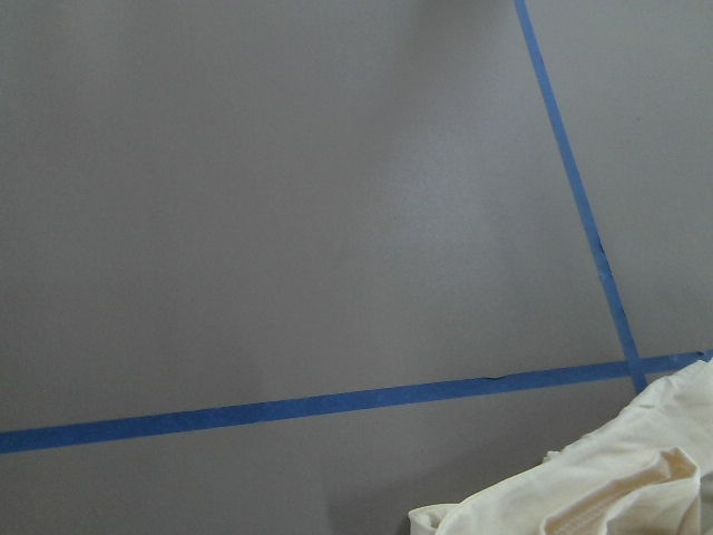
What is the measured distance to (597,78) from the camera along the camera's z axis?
1.343 feet

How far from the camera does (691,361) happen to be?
1.099ft

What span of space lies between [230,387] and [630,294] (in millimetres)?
262

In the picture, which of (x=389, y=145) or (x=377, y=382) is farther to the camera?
(x=389, y=145)

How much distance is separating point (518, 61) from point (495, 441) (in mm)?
283

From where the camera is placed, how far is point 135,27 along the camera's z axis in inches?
13.53

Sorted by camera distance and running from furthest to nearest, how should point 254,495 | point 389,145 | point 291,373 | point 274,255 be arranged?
point 389,145 > point 274,255 > point 291,373 > point 254,495

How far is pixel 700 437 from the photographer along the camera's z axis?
0.305 m

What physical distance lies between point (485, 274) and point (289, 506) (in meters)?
0.177

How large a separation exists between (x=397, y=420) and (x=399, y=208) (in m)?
0.131

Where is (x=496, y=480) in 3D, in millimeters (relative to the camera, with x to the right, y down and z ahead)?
(76, 115, 283)

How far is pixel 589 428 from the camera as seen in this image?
304 millimetres

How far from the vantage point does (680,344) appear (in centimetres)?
33.7

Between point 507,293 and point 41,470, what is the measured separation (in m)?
0.270

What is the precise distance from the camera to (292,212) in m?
0.317

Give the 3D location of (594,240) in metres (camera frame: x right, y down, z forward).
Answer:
(0.162, -0.021, 0.353)

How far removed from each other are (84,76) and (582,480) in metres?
0.378

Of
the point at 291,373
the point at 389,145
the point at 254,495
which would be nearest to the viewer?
the point at 254,495

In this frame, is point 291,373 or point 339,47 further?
point 339,47

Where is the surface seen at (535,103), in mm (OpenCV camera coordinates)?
(133, -125, 387)

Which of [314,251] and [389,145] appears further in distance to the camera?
[389,145]

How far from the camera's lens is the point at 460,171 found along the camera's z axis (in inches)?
13.85

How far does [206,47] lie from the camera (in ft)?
1.145
